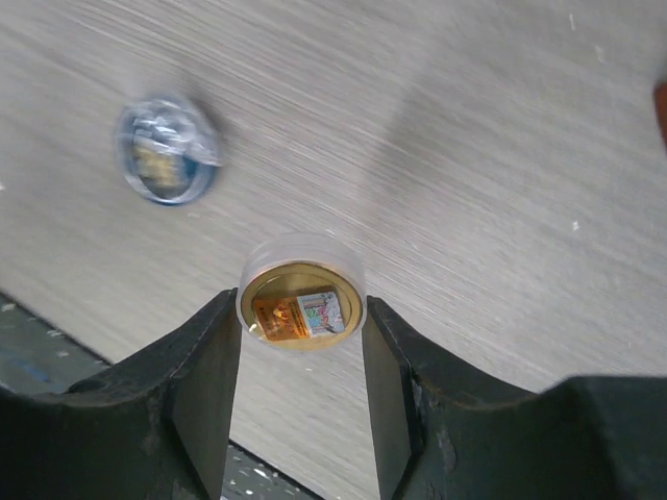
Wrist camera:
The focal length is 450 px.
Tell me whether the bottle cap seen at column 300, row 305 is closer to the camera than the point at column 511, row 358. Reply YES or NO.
YES

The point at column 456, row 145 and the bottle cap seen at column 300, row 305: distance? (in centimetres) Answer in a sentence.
That's roughly 17.6cm.

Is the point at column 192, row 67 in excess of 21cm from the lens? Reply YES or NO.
YES

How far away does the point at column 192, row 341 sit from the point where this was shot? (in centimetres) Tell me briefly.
Maybe 9.8cm.

